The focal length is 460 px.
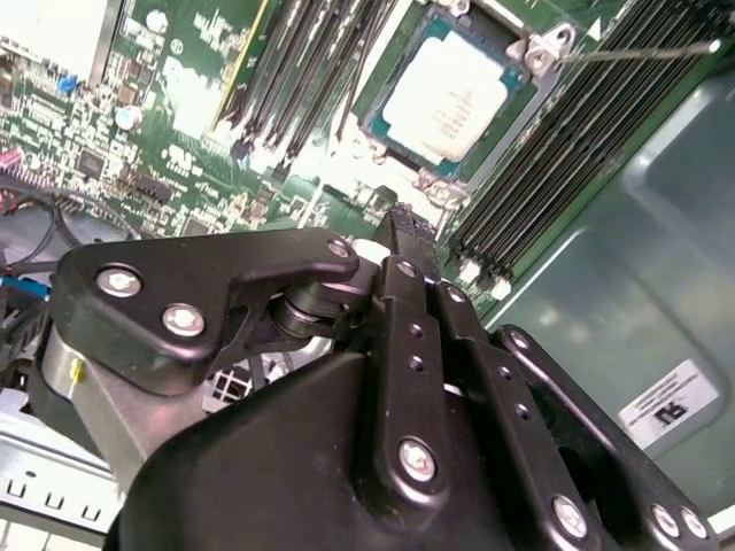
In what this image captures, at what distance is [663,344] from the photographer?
15.6 cm

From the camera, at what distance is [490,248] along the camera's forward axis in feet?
0.776

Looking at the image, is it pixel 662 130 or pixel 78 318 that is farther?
pixel 662 130

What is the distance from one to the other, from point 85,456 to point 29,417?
3.1cm

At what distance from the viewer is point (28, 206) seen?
235 millimetres

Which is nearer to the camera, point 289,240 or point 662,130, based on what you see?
point 289,240

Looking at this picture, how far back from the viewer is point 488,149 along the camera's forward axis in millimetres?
213

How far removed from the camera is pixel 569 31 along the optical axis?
0.186 metres

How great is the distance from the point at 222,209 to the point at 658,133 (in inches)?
8.34

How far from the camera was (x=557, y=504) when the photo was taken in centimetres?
6.5

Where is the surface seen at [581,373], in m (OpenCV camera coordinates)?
(0.087, 0.041, 0.183)

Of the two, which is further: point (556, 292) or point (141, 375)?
point (556, 292)

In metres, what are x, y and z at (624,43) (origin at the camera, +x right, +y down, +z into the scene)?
(0.107, -0.096, 0.187)

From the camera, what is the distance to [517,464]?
71mm

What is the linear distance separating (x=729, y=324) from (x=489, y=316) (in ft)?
0.419

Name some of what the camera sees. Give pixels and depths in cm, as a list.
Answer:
- cpu (450, 96): 19.4 cm

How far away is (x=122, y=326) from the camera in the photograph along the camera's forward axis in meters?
0.064
